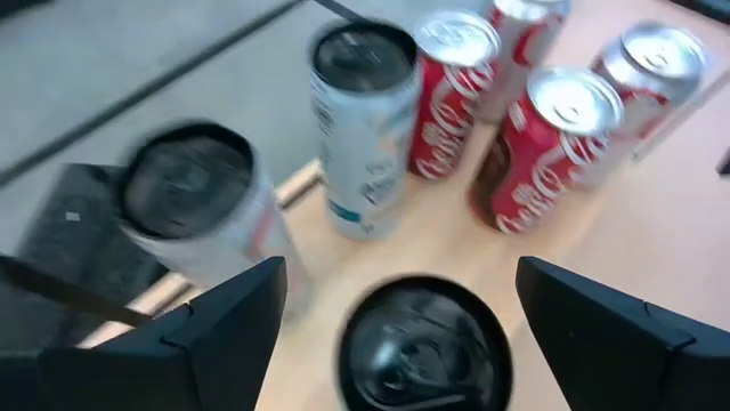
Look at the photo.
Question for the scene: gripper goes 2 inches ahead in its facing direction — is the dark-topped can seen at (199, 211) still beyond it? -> No
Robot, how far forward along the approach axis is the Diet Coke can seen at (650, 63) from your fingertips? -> 6.4 inches
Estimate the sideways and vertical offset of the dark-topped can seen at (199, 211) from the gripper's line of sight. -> Left: 3.0 inches, then up: 0.2 inches
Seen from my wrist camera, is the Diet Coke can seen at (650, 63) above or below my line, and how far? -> Up: 2.5 inches
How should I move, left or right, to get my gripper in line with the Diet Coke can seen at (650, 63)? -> Right
